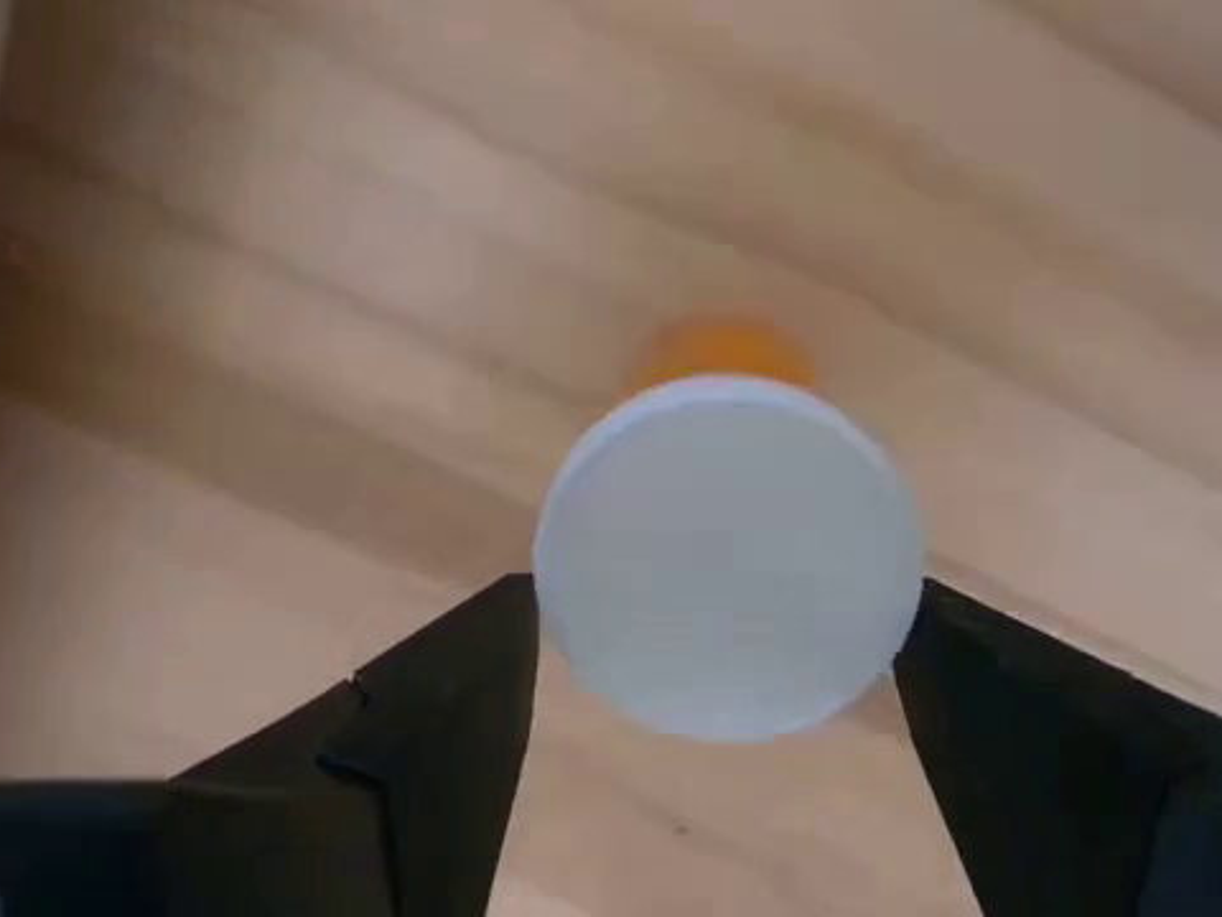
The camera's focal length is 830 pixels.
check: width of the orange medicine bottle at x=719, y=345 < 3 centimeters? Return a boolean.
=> false
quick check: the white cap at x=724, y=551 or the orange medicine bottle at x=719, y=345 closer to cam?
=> the white cap
